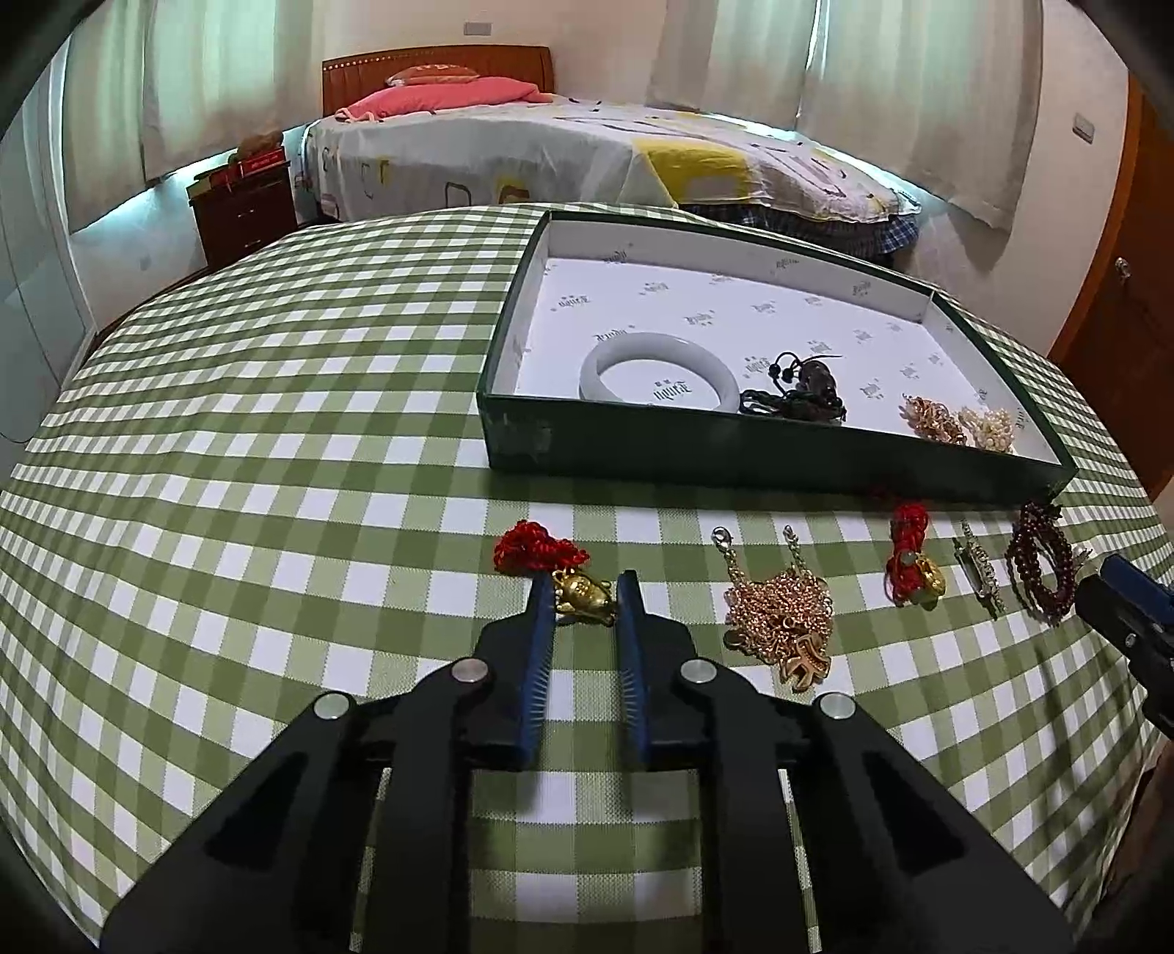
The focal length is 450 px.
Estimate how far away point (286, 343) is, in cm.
21.3
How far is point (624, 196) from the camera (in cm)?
44.8
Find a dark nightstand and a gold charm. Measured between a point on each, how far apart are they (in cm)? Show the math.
Dark nightstand: at (242, 216), depth ≈ 122.0 cm
Gold charm: at (588, 601), depth ≈ 12.5 cm
Gap in the image plane ≈ 179.8 cm
Depth gap = 122.0 - 12.5 = 109.5 cm
Distance = √(gap in the image plane² + depth gap²) = √(179.8² + 109.5²) = 210.5 cm
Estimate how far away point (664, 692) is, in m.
0.07
